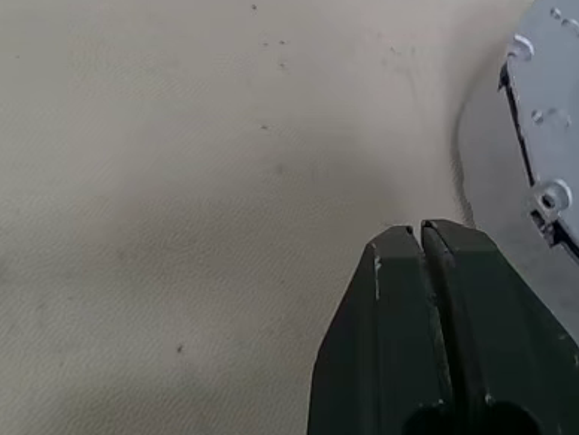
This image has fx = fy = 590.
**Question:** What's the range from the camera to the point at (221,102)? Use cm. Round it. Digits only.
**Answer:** 13

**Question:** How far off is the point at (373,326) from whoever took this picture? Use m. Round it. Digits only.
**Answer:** 0.07

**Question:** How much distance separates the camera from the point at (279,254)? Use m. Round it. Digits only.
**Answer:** 0.12

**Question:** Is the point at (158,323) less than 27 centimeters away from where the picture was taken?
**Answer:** yes

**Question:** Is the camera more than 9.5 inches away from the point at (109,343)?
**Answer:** no

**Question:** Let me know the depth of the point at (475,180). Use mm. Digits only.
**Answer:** 125

